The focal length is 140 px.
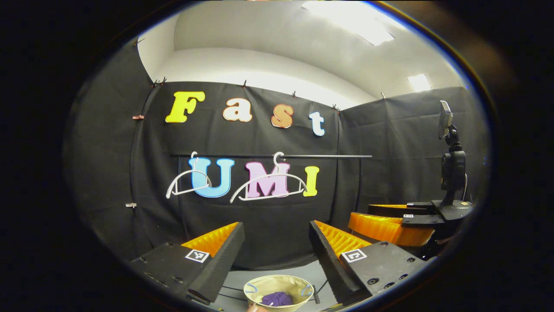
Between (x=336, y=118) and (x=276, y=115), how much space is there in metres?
0.70

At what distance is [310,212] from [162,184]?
1.23 metres

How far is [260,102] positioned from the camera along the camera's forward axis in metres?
1.09

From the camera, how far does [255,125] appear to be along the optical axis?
104.5 cm

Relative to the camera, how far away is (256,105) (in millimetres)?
1075

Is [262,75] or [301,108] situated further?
[262,75]

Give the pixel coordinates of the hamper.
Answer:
(259, 288)

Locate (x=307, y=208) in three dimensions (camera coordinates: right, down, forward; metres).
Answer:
(0.258, 0.485, 1.092)

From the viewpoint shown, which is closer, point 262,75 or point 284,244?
point 284,244

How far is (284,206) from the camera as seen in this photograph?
3.358 ft

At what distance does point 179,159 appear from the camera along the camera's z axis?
57.6 cm

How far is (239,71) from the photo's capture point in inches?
54.82

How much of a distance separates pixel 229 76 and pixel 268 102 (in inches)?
31.10

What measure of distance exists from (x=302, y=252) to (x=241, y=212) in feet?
2.47

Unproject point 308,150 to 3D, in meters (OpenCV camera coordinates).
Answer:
(0.274, -0.079, 1.179)

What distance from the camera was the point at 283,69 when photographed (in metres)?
1.61

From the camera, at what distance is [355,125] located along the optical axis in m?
1.10

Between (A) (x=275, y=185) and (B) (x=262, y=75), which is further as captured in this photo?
(B) (x=262, y=75)
